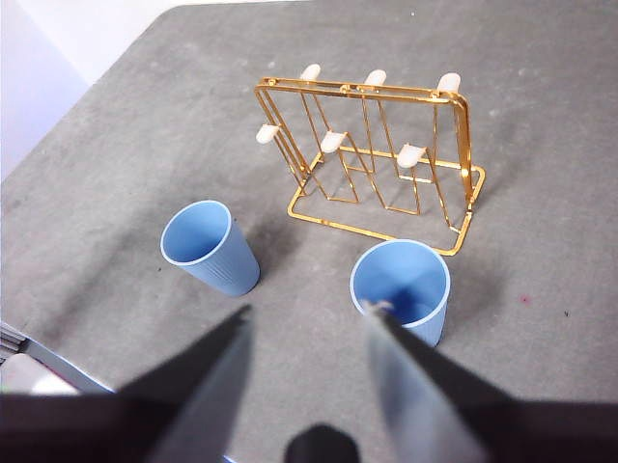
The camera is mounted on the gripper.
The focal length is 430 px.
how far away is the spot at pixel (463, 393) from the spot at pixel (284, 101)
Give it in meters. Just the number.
0.679
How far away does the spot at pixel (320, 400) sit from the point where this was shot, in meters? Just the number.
0.437
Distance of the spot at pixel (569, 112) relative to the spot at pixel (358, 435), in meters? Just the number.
0.446
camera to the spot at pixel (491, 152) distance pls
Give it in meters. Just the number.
0.534
